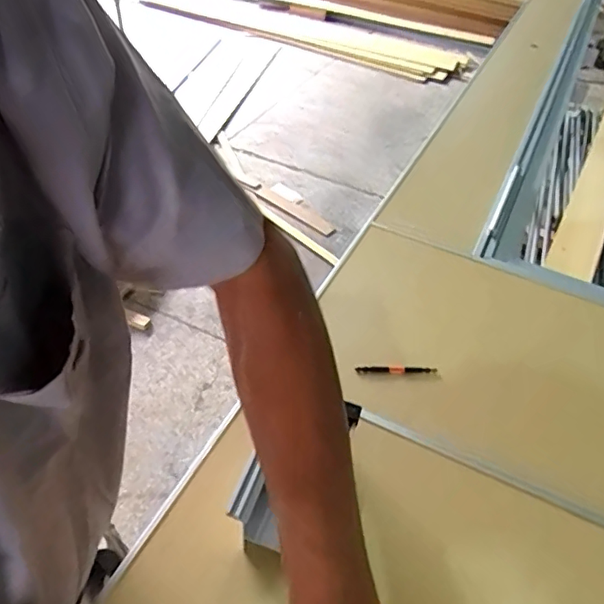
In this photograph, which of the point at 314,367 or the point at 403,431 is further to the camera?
the point at 403,431

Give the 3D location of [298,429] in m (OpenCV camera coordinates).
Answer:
(-0.002, 0.076, 0.328)

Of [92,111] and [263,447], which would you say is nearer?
[92,111]

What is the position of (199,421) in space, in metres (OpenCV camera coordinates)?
(-0.330, 0.383, 1.766)

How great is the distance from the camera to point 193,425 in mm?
1759

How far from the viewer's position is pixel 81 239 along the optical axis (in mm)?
279

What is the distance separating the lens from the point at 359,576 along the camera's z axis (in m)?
0.311

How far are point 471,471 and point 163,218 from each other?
0.422m

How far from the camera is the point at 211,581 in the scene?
471 mm

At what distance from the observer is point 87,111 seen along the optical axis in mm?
250

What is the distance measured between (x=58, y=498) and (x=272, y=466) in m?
0.159

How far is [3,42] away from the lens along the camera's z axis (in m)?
0.228

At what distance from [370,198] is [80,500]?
256.1 centimetres

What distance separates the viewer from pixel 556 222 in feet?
7.324

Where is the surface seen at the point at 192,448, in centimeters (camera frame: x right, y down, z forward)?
(-34.4, 46.1, 172.3)

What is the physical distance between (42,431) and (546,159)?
2.698 m

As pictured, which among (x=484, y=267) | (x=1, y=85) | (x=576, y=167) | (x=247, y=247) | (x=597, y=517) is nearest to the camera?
(x=1, y=85)

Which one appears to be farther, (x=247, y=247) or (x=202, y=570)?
(x=202, y=570)

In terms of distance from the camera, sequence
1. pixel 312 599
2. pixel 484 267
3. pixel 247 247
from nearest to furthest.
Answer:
pixel 312 599 < pixel 247 247 < pixel 484 267

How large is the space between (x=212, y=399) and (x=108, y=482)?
4.669 feet

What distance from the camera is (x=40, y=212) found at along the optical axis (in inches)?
10.82

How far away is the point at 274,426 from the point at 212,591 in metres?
0.223

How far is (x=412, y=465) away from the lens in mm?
575
